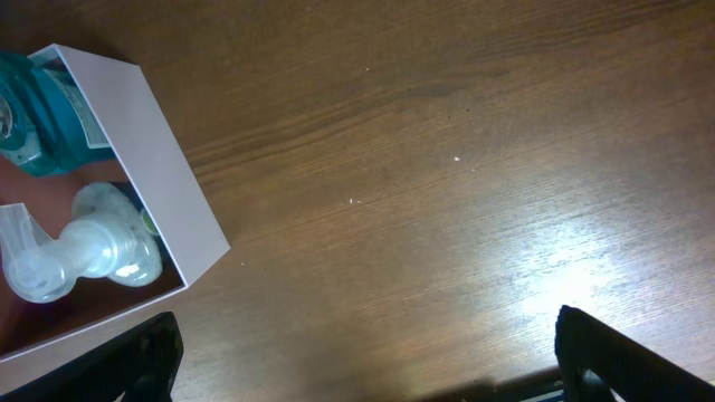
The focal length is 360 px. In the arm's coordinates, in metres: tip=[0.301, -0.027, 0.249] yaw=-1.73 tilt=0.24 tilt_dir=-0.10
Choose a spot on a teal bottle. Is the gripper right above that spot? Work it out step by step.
Teal bottle: at (53, 140)
Where the gripper would land: (359, 185)
Offset right in the image ≈ -0.191 m
Offset up in the image ≈ 0.045 m
Image right, in the arm's axes = (cos(yaw), sin(yaw)) = (cos(-1.73), sin(-1.73)) = (-0.159, -0.987)
Image up, in the arm's axes = (-sin(yaw), cos(yaw)) = (0.987, -0.159)
Move = offset right × image right + offset up × image up = -0.191 × (-0.159, -0.987) + 0.045 × (0.987, -0.159) = (0.075, 0.181) m
Goal = tip + move = (0.301, -0.027) + (0.075, 0.181) = (0.376, 0.154) m
Distance to move = √(0.075² + 0.181²) = 0.196 m
Lined up (within 0.02 m)? 0.196 ≥ 0.02, so no
